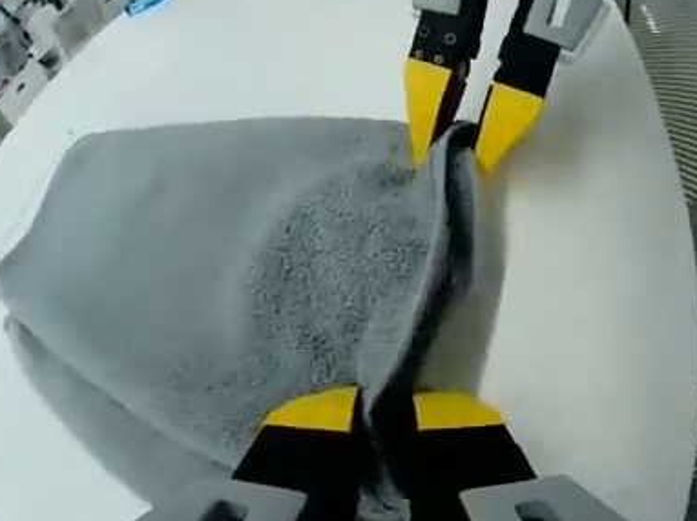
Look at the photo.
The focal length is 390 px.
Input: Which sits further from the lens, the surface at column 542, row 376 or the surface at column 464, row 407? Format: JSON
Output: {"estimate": "surface at column 542, row 376"}
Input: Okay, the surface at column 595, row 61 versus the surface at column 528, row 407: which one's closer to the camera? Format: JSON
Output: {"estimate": "surface at column 528, row 407"}
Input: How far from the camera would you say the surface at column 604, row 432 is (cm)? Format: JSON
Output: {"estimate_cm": 9.7}
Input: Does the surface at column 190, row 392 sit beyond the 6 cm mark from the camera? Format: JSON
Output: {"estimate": true}
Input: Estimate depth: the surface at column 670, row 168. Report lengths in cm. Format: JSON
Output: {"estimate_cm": 13.1}
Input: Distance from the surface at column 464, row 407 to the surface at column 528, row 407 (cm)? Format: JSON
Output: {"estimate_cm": 3.5}
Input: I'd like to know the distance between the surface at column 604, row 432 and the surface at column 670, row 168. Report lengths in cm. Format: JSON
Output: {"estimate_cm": 12.6}
